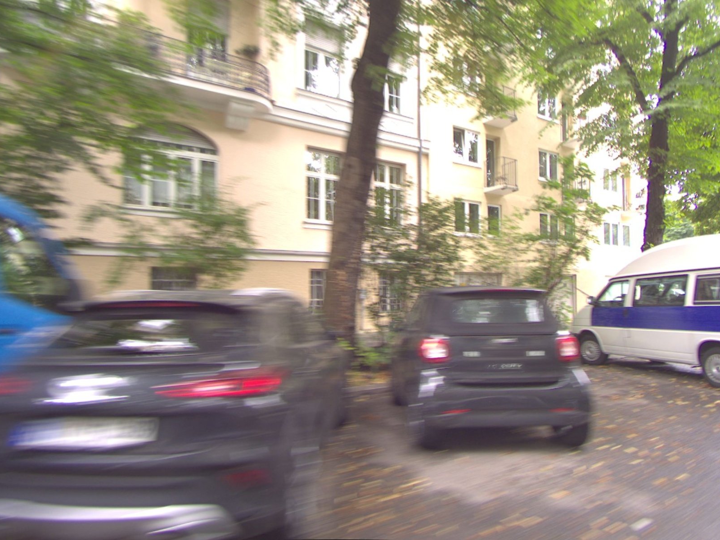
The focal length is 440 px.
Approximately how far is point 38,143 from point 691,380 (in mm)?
10529

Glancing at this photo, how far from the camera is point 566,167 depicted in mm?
10577

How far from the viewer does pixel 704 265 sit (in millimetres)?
7419

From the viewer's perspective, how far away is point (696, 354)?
24.5ft

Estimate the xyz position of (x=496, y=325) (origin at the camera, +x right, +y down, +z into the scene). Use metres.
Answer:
(1.26, 0.49, 4.18)

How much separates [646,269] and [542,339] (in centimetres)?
579

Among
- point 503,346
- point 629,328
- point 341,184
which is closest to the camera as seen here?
point 503,346

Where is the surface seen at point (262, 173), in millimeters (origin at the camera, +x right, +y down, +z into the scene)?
(-2942, -2792, 13193)

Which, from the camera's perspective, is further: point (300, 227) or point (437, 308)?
point (300, 227)

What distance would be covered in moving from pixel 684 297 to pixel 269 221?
33.1 feet

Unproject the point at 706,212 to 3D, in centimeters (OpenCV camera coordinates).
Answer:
(1628, -260, 2164)

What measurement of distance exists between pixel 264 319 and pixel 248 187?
10.9 metres

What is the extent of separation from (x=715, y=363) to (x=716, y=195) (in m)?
18.4

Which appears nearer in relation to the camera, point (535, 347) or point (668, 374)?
point (535, 347)

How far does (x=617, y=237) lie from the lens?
24821mm

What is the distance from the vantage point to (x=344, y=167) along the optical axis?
7707 mm

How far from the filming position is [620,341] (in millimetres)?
8996

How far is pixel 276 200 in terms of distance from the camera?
13.4 meters

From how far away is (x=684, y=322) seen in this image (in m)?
7.59

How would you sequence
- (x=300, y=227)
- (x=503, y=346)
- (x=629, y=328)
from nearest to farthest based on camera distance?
(x=503, y=346), (x=629, y=328), (x=300, y=227)

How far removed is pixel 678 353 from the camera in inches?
303

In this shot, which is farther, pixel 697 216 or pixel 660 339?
pixel 697 216

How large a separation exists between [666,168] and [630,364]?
791cm
